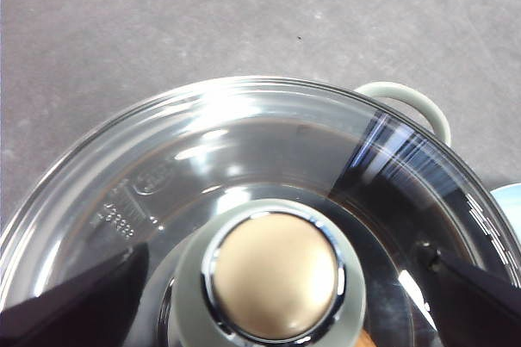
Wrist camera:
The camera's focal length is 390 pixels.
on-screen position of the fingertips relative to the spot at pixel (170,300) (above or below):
above
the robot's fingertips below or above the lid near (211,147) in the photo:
below
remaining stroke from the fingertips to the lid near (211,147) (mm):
105
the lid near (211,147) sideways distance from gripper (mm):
41 to the left
